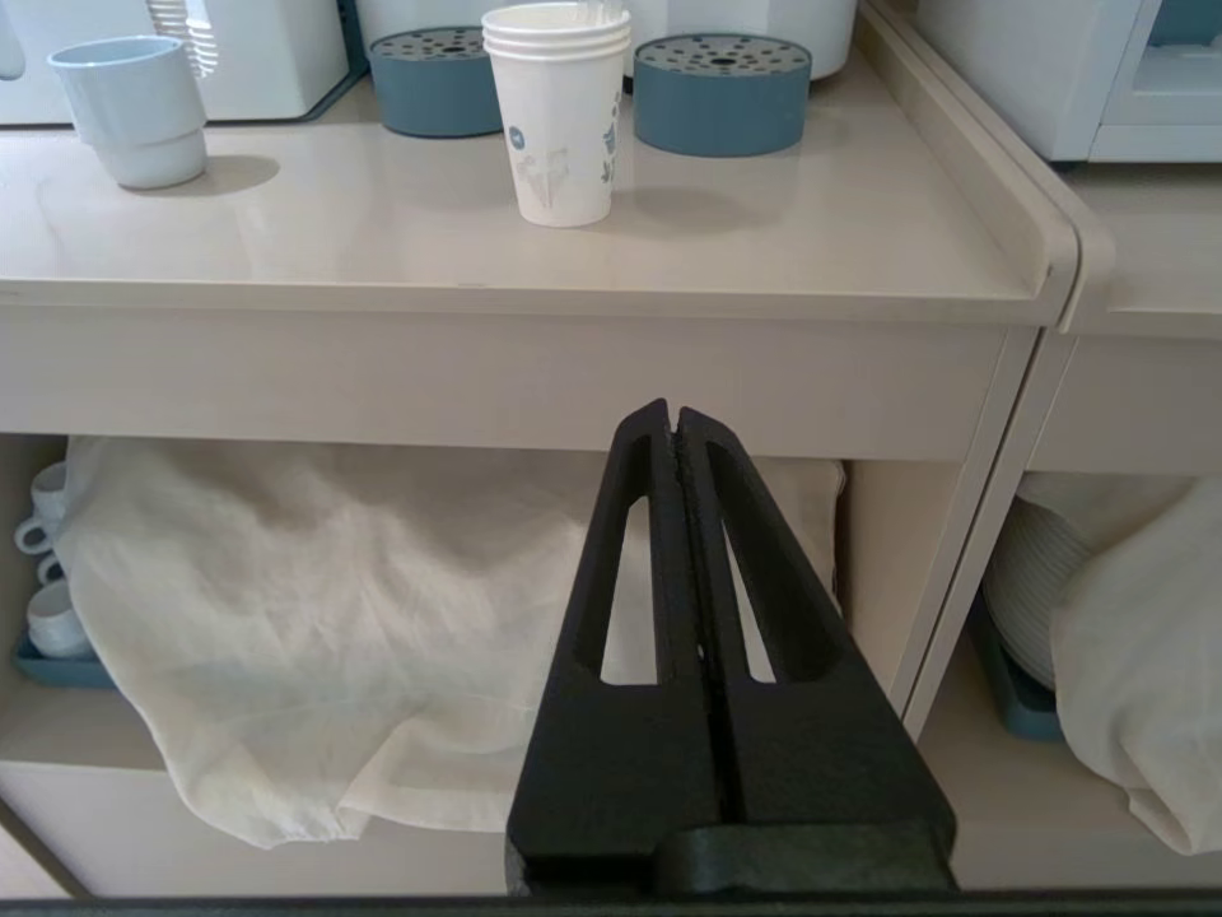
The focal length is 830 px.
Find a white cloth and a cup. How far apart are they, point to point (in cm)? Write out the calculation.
White cloth: at (321, 587), depth ≈ 71.2 cm
Cup: at (122, 74), depth ≈ 47.1 cm
Gap across the image ≈ 33.1 cm
Depth gap = 71.2 - 47.1 = 24.1 cm
Distance = sqrt(gap across the image^2 + depth gap^2) = sqrt(33.1^2 + 24.1^2) = 40.9 cm
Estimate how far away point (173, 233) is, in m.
0.465
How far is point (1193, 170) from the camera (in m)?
0.505
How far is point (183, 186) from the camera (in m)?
0.521
